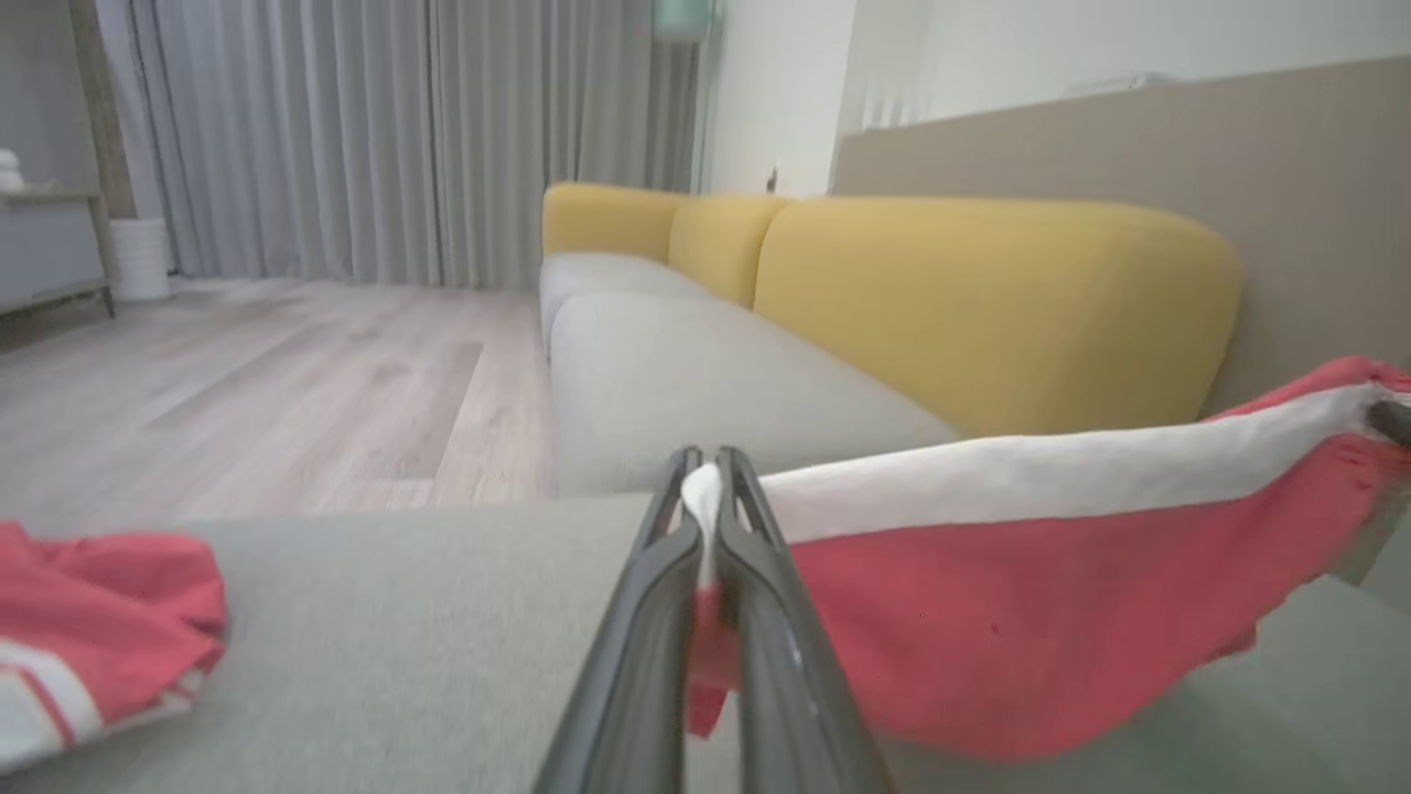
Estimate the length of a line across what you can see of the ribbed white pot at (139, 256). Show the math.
Real span: about 35.3 cm
Edge pixels: (138, 219), (142, 300)
Apparent span = sqrt((142 - 138)^2 + (300 - 219)^2) = 81 px
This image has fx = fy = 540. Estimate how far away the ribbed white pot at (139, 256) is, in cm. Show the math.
Depth = focal length * real span / apparent span = 540 * 35.3 / 81 = 235.3 cm
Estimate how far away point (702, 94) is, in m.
3.292
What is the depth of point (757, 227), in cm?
170.9
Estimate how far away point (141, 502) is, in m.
0.995
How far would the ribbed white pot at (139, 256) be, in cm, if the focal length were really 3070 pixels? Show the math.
Depth = focal length * real span / apparent span = 3070 * 35.3 / 81 = 1337.9 cm
